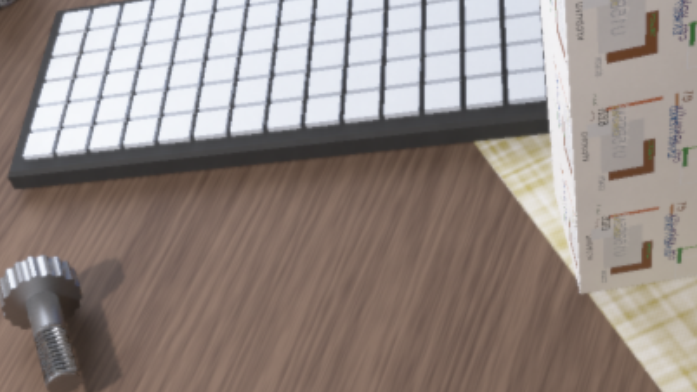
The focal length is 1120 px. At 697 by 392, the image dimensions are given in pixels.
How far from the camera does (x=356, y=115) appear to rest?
54.6 cm

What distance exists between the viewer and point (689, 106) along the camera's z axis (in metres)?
0.400

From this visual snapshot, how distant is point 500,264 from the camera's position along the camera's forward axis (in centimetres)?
49.8

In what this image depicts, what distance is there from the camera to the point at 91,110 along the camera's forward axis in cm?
58.8

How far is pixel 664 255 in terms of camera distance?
462 mm

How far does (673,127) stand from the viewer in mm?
407

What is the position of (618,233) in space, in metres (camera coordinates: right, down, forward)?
(0.102, 0.015, 0.448)

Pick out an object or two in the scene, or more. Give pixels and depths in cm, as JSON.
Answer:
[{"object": "bolt", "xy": [44, 311], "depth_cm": 49.4}, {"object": "keyboard", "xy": [292, 68], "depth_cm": 57.6}]

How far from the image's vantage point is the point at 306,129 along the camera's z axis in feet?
1.807

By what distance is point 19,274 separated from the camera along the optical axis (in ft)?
1.627

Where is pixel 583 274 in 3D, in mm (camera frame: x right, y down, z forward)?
(93, 32, 467)
